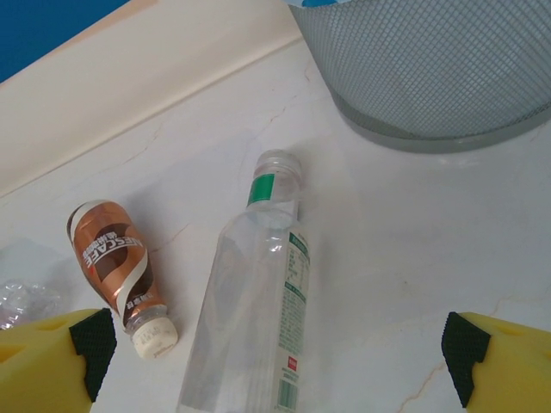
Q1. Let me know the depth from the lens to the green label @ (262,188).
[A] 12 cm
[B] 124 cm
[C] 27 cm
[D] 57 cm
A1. C

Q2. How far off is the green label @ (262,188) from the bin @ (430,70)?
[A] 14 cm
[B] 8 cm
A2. A

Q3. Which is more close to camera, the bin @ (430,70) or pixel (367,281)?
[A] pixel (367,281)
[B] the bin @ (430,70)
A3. B

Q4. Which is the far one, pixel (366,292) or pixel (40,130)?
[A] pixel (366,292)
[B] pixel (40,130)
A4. B

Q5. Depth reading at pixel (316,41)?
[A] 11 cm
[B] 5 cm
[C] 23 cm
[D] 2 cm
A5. C

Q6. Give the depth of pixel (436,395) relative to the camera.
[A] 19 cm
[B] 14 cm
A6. A

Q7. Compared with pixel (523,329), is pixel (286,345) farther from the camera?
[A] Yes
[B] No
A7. A

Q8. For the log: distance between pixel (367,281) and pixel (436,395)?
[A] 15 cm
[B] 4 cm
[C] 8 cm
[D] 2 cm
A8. C

